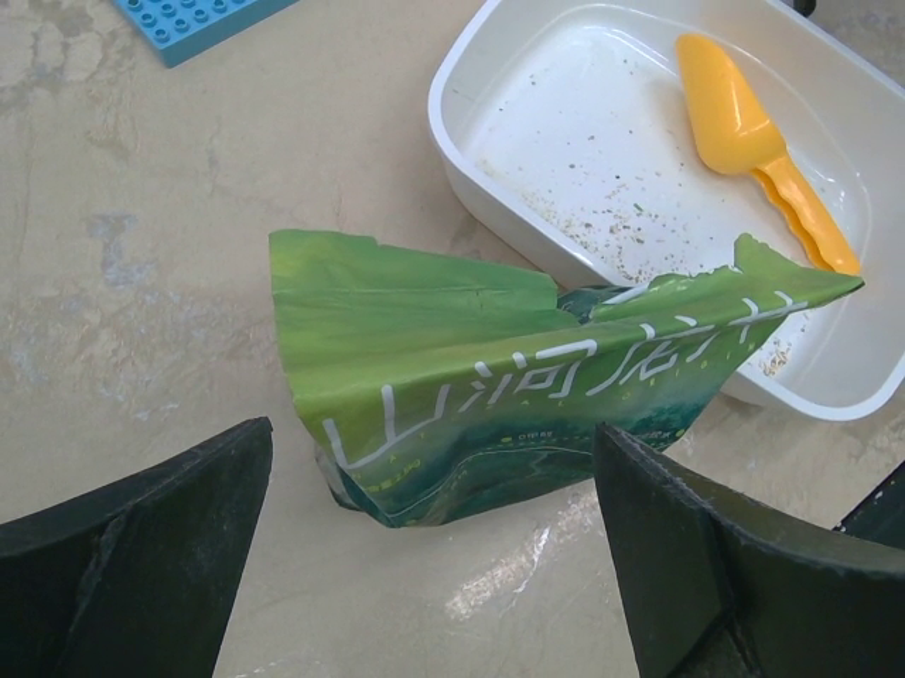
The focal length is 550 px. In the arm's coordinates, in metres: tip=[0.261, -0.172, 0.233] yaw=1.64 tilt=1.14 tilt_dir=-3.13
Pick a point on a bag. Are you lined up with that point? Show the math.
Bag: pixel (431, 431)
Going straight down, the gripper lands at: (419, 453)
Gap right in the picture ≈ 0.003 m
Gap up in the picture ≈ 0.007 m
Picture right, in the arm's axes = (cos(yaw), sin(yaw)) = (cos(1.64), sin(1.64)) = (-0.069, 0.998)
Picture up, in the arm's axes = (-sin(yaw), cos(yaw)) = (-0.998, -0.069)
Move = gap right * picture right + gap up * picture up = 0.003 * (-0.069, 0.998) + 0.007 * (-0.998, -0.069) = (-0.007, 0.003) m
New position = tip + move = (0.261, -0.172) + (-0.007, 0.003) = (0.254, -0.169) m
Length of the move = sqrt((-0.007)^2 + 0.003^2) = 0.008 m
Lined up (within 0.02 m)? 0.008 < 0.02, so yes
